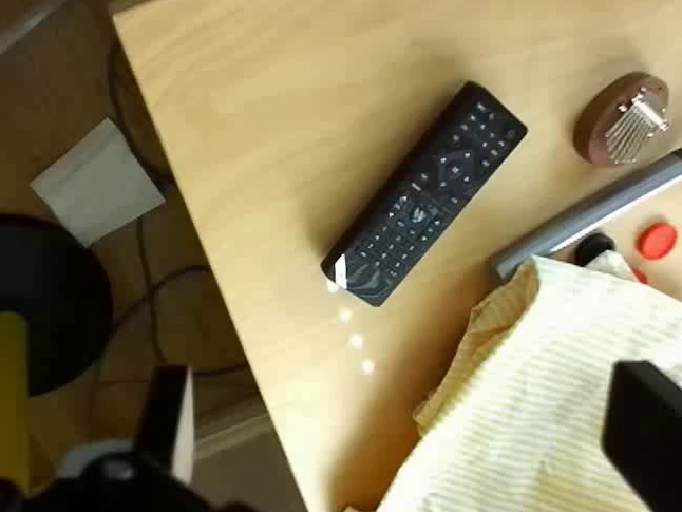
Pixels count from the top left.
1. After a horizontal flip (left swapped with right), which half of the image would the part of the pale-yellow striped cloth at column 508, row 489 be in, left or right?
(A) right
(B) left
(B)
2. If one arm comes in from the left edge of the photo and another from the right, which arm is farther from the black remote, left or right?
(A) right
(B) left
(B)
